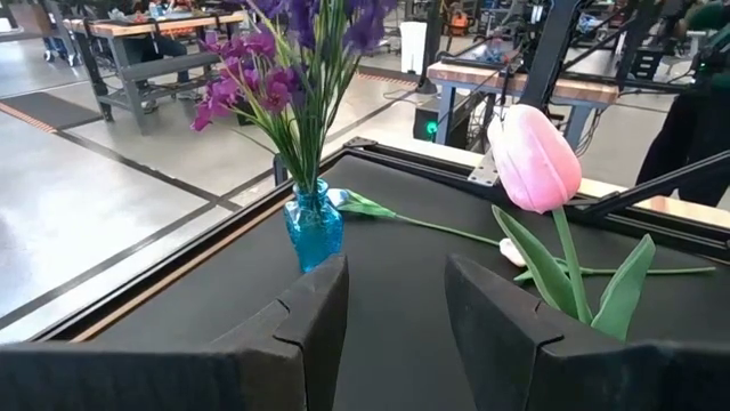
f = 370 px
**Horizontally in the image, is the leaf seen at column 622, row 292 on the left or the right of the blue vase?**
right

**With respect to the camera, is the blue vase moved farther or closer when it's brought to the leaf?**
closer

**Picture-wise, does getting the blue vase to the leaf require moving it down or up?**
down

